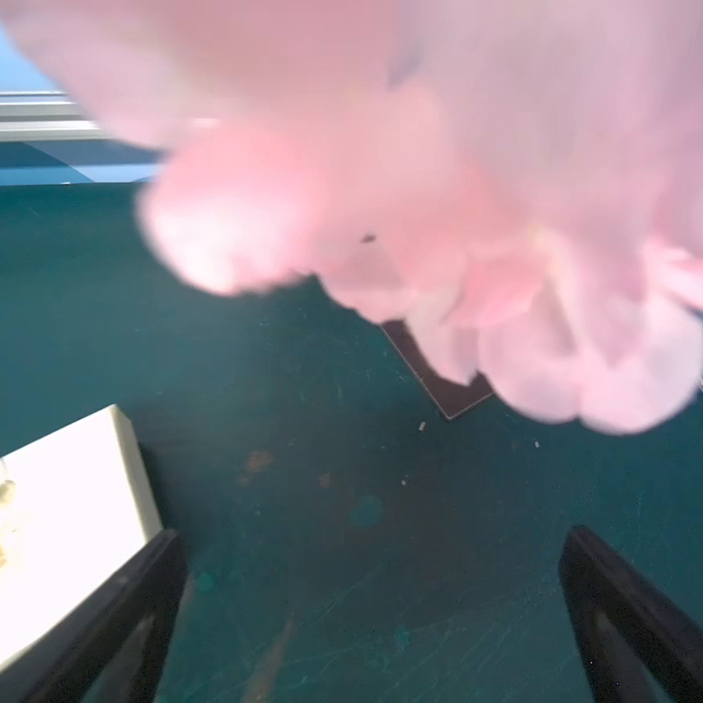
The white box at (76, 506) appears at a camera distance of 18.2 centimetres.
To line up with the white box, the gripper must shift left.
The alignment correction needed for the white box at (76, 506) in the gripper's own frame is 13.8 centimetres left and 5.9 centimetres down.
